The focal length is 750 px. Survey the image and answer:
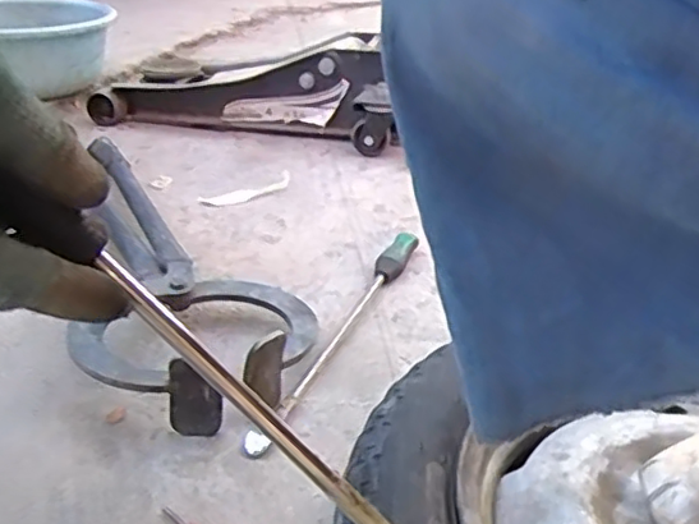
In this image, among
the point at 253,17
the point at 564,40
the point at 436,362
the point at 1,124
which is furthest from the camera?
the point at 253,17

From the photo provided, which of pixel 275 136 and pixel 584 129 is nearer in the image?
pixel 584 129

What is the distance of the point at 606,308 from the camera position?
356mm

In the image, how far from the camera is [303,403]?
631 millimetres

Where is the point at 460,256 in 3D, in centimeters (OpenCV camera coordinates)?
(4.8, -0.2, 32.7)

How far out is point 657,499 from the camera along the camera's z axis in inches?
17.60

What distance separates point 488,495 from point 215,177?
0.711 meters

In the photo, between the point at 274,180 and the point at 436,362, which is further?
the point at 274,180

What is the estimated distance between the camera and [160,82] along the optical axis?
1318 millimetres

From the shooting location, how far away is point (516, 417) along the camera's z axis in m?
0.371

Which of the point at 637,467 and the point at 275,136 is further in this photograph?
the point at 275,136

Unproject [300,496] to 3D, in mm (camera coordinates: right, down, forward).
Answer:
(-35, 170, 543)

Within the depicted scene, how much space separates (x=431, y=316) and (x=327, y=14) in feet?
5.906

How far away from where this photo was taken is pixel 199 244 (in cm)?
89.5

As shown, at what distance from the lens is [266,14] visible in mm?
2303

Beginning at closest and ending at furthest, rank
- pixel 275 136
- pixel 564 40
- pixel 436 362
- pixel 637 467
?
pixel 564 40 < pixel 637 467 < pixel 436 362 < pixel 275 136

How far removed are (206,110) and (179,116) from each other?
1.86 inches

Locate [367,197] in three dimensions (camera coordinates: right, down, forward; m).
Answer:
(0.024, -0.087, 1.014)

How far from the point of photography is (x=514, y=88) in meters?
0.271

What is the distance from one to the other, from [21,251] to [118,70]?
4.738 ft

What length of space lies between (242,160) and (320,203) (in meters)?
0.193

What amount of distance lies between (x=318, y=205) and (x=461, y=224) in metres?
0.700

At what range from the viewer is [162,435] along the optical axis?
591mm
